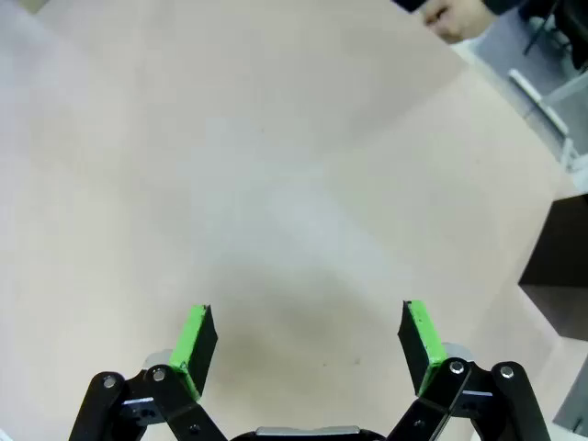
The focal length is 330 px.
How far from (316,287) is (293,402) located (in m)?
0.10

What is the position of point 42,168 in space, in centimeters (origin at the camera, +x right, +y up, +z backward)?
(-21.5, 5.1, -22.6)

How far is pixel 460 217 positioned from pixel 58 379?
37.8 cm

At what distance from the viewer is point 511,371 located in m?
0.08

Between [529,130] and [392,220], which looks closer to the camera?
[392,220]

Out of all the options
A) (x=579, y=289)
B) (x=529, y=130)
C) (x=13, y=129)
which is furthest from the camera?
(x=529, y=130)

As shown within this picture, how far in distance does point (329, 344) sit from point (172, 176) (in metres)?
0.17

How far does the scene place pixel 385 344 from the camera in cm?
25.3

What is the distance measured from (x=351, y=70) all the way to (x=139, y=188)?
0.667 feet

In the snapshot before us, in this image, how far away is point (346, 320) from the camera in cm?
25.0

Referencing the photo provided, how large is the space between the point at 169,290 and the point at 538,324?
359 millimetres

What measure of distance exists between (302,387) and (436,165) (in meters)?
0.22

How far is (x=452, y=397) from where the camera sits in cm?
7.8

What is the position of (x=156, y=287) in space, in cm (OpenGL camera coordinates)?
(-10.2, -4.4, -23.3)

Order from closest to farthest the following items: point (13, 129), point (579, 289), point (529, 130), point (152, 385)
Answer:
1. point (152, 385)
2. point (579, 289)
3. point (13, 129)
4. point (529, 130)

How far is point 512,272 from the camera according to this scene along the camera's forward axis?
0.905 feet

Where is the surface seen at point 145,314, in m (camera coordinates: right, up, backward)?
(-0.112, -0.065, -0.230)

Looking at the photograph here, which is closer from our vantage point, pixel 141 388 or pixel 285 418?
pixel 141 388

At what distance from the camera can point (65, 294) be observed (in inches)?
8.72

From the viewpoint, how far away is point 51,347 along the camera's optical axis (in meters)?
0.21

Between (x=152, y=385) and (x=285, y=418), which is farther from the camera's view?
(x=285, y=418)

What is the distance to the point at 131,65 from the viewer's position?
244 millimetres

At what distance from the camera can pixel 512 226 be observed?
0.28 m
